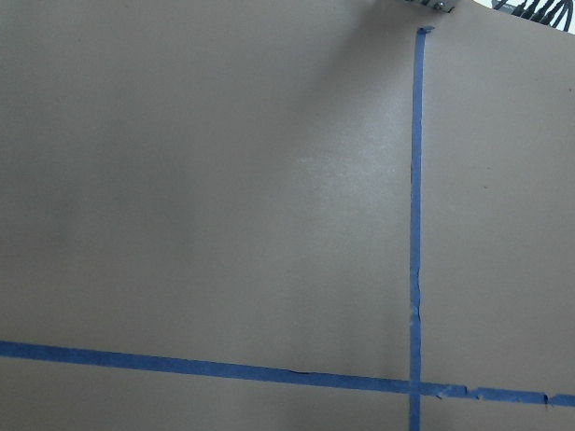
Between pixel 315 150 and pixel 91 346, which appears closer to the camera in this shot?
pixel 91 346

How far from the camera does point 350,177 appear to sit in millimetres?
386

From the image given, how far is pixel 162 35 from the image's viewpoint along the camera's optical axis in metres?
0.381

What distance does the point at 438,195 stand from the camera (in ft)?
1.318

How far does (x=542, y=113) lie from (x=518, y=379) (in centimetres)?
27.4

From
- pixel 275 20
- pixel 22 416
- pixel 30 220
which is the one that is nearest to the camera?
pixel 22 416

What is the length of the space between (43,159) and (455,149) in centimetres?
35.9

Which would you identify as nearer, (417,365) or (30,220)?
(30,220)

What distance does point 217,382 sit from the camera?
31.7 centimetres

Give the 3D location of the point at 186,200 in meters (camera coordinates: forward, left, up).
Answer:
(0.347, 0.081, 0.012)

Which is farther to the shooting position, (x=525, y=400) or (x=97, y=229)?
(x=525, y=400)

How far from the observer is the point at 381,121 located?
0.409 metres

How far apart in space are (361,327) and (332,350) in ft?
0.100

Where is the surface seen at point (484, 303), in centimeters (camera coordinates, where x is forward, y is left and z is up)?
(38.3, -17.5, -7.8)

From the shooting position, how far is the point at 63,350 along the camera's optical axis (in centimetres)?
30.0

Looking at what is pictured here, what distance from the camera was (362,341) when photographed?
0.349 m

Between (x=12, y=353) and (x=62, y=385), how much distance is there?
0.040 m

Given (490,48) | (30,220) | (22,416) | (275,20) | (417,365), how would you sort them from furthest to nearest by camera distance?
(490,48) > (275,20) > (417,365) > (30,220) > (22,416)

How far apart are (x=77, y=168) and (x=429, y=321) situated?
1.018 ft

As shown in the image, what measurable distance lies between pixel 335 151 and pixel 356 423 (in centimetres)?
22.5

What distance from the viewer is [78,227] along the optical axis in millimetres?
324

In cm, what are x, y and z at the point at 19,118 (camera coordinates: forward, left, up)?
(33.5, 20.6, 7.5)

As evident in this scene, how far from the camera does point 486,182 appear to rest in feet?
1.372
